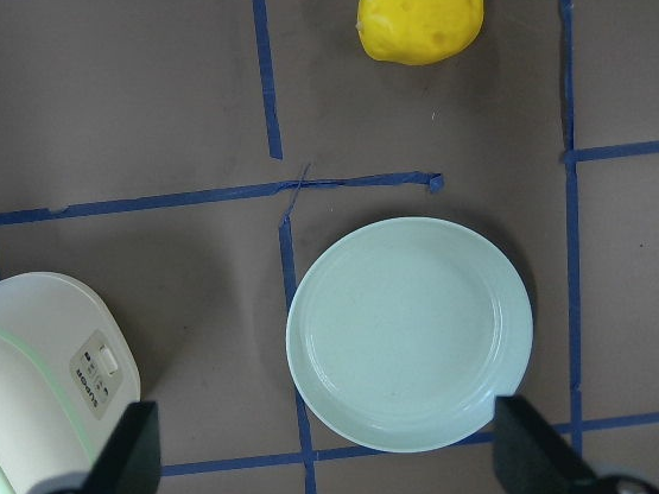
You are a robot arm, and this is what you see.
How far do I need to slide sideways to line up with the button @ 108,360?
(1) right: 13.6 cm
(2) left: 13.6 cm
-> (2) left: 13.6 cm
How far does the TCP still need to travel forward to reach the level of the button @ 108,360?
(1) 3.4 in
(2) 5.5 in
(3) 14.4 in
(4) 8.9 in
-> (4) 8.9 in
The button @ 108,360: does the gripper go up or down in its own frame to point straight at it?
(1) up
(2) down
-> (2) down
